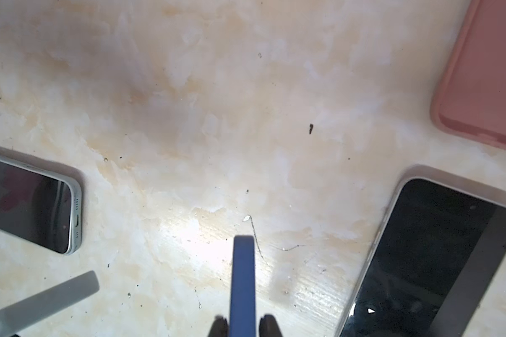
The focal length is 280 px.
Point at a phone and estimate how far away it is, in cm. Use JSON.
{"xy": [24, 199], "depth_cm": 28.2}
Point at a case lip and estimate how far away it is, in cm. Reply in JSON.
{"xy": [75, 222], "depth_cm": 27.5}
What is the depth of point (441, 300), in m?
0.194
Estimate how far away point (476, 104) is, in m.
0.180
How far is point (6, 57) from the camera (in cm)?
28.4
